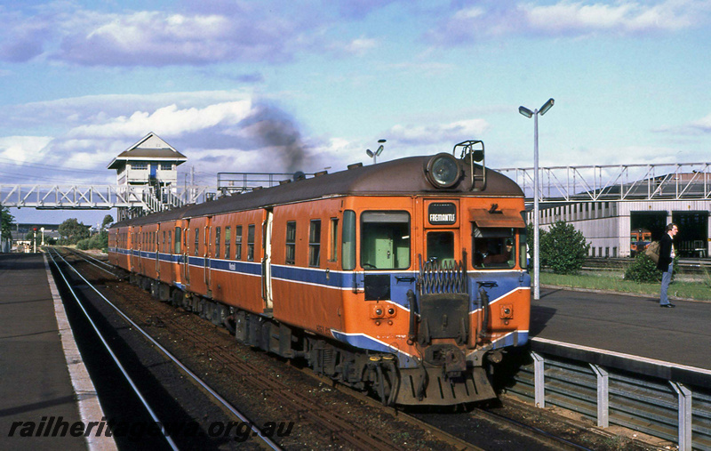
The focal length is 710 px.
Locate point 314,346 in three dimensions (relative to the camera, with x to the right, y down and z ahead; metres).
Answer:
(-0.63, 1.84, 10.76)

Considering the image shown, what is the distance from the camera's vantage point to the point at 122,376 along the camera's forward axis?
1208 cm

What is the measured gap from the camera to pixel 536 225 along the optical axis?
67.3ft

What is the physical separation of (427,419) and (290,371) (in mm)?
3896

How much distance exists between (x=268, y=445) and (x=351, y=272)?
7.52 feet

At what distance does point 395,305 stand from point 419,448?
1.88 meters

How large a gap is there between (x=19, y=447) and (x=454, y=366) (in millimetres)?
4913

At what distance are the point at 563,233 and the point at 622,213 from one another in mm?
35849

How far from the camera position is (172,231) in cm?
2141

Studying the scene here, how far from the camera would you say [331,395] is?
10312 mm

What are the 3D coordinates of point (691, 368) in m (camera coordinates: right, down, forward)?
(3.58, 1.52, 7.53)

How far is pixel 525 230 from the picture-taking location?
383 inches

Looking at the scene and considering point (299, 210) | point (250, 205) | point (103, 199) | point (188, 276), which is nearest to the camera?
point (299, 210)

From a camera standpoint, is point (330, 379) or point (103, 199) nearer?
point (330, 379)

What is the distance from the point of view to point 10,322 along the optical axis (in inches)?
682

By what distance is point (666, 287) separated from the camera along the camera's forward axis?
15.7 meters

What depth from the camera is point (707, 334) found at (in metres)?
11.0

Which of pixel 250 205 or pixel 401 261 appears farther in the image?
pixel 250 205

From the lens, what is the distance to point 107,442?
7.45 metres

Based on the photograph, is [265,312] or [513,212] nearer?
[513,212]

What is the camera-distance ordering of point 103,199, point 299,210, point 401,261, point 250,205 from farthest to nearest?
point 103,199 → point 250,205 → point 299,210 → point 401,261

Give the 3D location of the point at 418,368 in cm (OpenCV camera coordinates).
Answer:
(79, 179, 888)

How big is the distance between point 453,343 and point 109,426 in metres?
4.23
